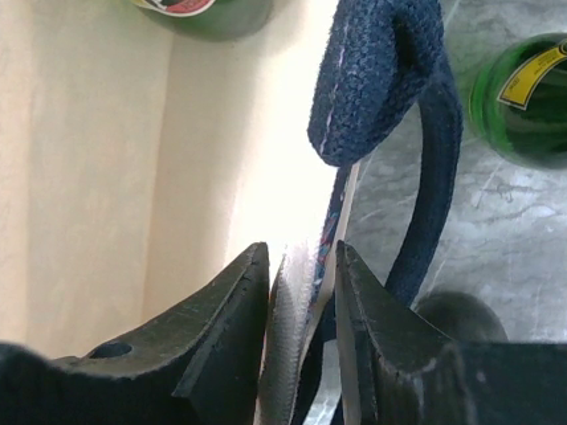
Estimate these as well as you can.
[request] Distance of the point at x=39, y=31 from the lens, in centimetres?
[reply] 20 cm.
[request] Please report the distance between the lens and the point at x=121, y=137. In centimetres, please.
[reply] Roughly 30 cm from the viewpoint.
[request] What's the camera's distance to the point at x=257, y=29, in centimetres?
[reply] I'd estimate 33 cm.
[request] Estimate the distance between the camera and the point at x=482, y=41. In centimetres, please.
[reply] Roughly 31 cm from the viewpoint.
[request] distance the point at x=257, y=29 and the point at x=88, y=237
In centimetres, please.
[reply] My estimate is 16 cm.
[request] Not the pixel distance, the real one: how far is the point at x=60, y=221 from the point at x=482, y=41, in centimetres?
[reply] That's roughly 26 cm.
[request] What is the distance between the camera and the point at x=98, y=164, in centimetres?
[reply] I'd say 28 cm.
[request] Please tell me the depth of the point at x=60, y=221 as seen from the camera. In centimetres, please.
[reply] Close to 25 cm.
